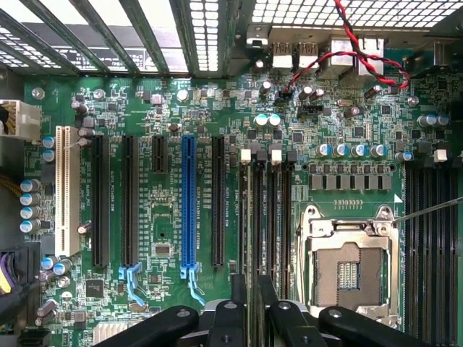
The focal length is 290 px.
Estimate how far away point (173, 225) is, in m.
0.204
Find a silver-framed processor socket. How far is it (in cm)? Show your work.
Pixel: (350, 272)
Edge pixels: (297, 265), (398, 265)
Span in pixels = 398 - 297 = 101 px
Physical span ≈ 7.7 cm
Depth = focal length × physical span / span in pixels = 290 × 7.7 / 101 = 22.1 cm
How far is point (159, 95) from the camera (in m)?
0.201
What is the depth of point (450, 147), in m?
0.212
